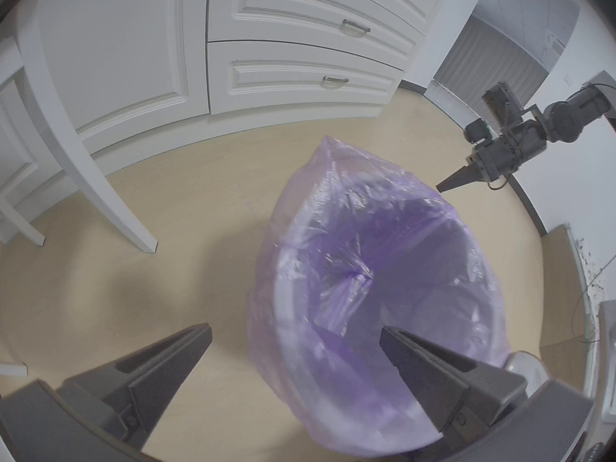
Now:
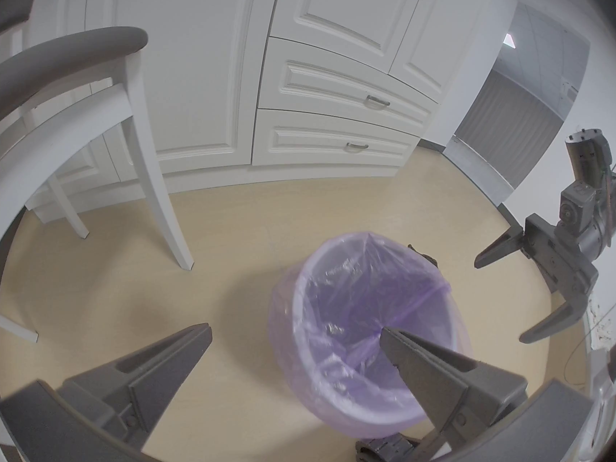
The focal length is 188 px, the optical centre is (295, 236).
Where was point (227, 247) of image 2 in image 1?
[194, 215]
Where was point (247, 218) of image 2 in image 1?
[214, 177]
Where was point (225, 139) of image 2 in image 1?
[172, 86]
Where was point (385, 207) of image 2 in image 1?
[373, 148]
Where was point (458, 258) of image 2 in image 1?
[454, 200]
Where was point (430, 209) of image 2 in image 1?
[420, 149]
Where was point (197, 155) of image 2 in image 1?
[142, 114]
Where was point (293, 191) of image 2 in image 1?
[266, 139]
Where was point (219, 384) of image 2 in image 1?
[215, 380]
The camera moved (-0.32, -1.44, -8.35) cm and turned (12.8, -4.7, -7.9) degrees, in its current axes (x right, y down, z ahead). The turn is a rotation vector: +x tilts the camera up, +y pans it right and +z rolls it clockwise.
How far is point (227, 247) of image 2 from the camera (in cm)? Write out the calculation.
Match in image 1: (194, 215)
Lens distortion: too large to triangulate
Estimated depth ~ 47.3 cm
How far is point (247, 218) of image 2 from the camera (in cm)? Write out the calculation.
Match in image 1: (214, 177)
Lens distortion: too large to triangulate
Estimated depth ~ 54.5 cm
